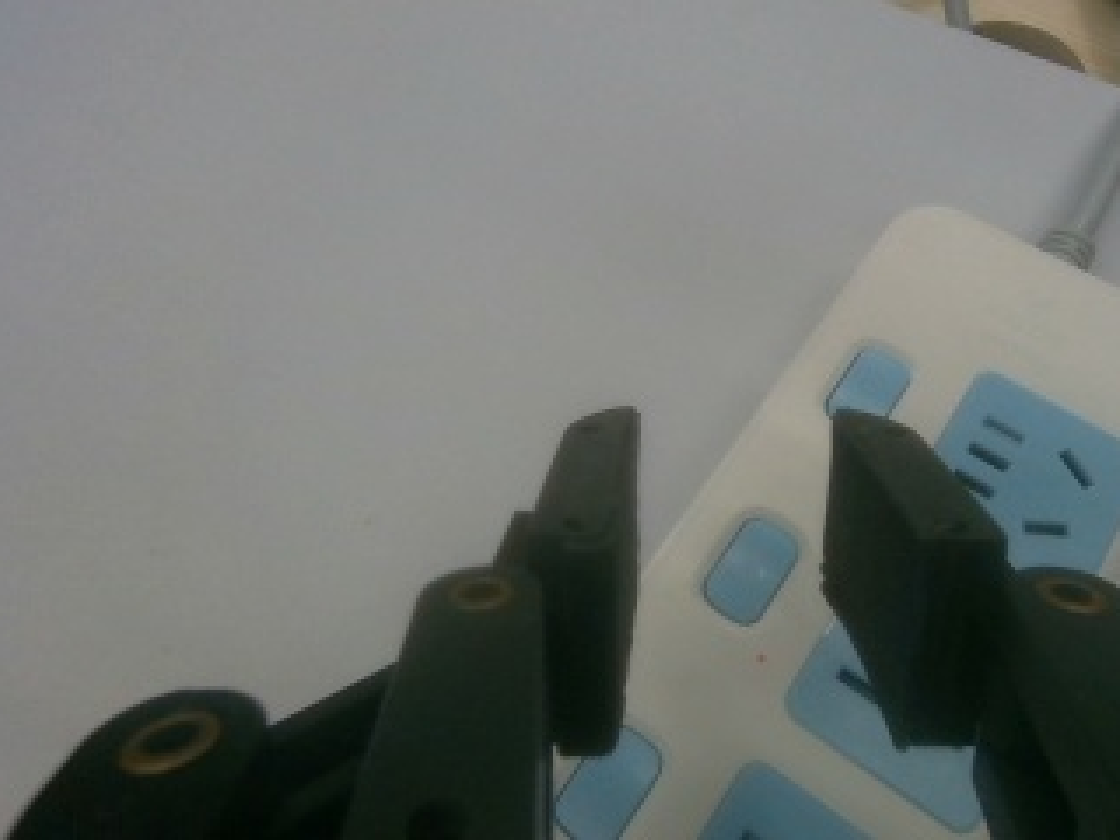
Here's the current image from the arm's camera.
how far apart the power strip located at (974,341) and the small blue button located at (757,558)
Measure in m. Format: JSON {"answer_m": 0.062}
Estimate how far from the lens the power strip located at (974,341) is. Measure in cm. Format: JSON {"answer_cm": 14.9}
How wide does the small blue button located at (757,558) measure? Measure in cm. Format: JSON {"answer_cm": 1.0}
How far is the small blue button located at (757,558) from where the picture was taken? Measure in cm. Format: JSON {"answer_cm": 13.3}
